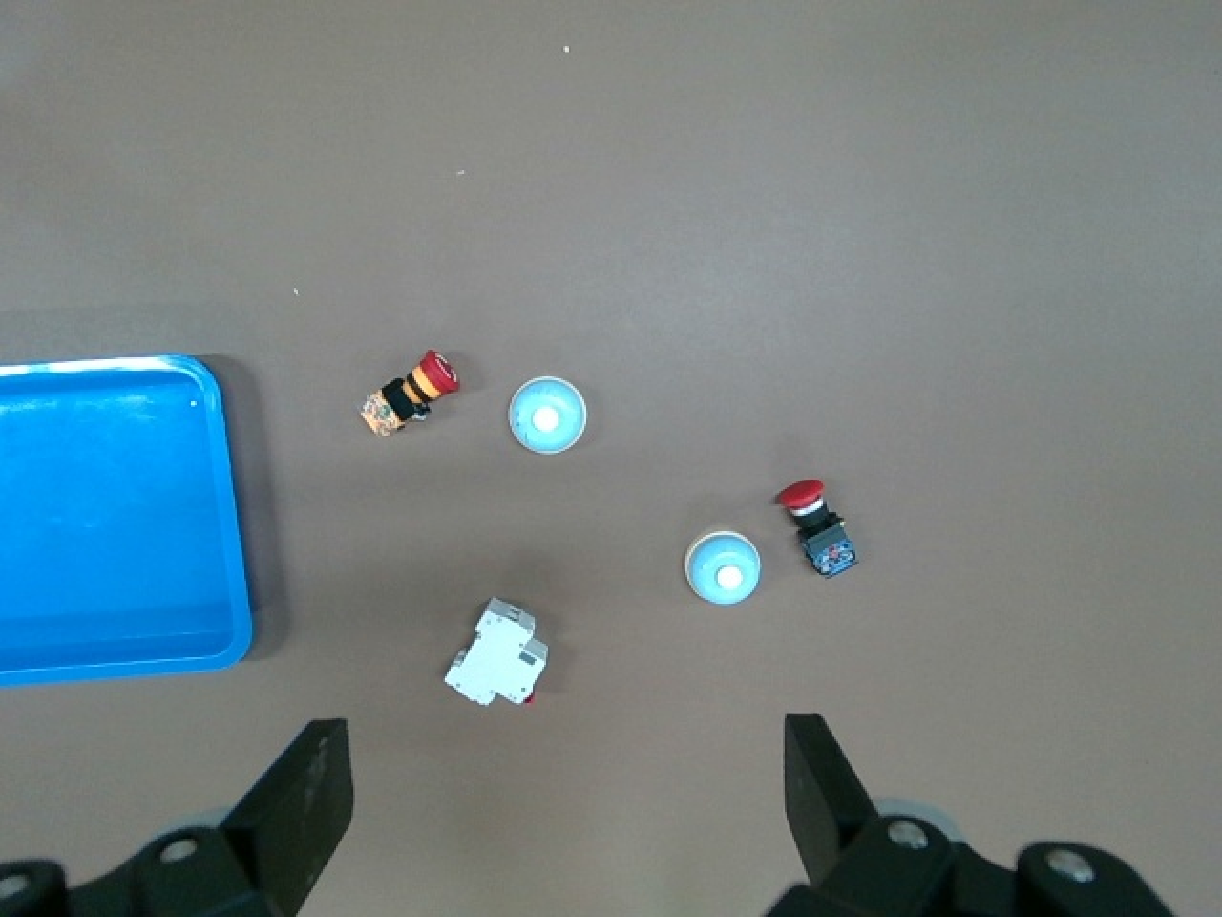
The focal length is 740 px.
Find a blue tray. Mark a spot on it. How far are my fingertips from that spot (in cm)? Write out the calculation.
Where the fingertips would meet: pixel (566, 730), depth ≈ 16.4 cm
Blue tray: pixel (121, 549), depth ≈ 62.8 cm
Forward = object depth − fingertip depth = 62.8 − 16.4 = 46.4 cm
Right of the fingertips ≈ -41.3 cm
Down from the fingertips ≈ 1.5 cm
Distance = √(forward² + right² + down²) = √(46.4² + (-41.3)² + 1.5²) = 62.1 cm
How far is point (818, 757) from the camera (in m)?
0.129
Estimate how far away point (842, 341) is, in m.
0.622
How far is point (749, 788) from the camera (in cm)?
67.3
